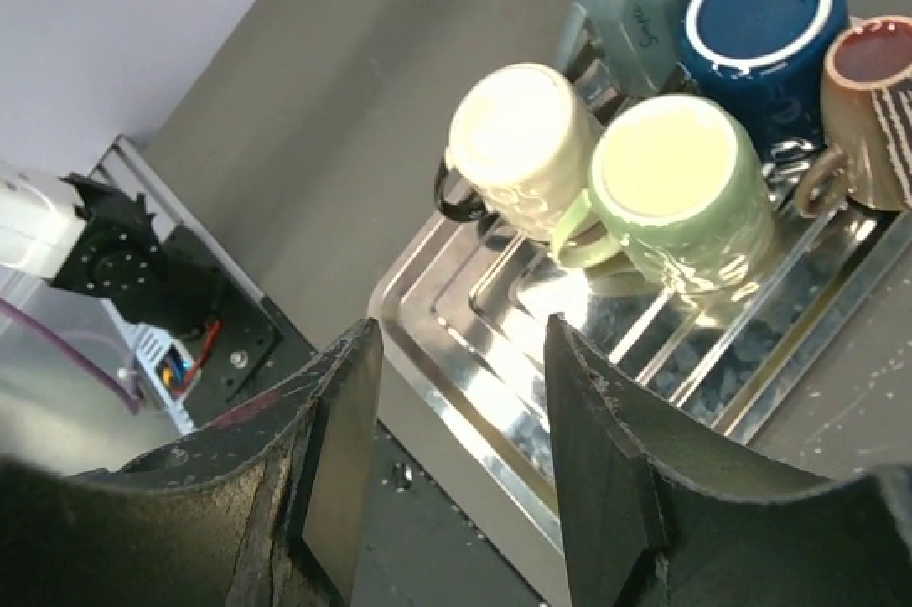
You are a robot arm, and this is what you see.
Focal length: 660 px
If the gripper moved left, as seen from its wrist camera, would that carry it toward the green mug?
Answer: No.
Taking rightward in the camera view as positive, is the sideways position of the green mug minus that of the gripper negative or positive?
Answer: Positive.
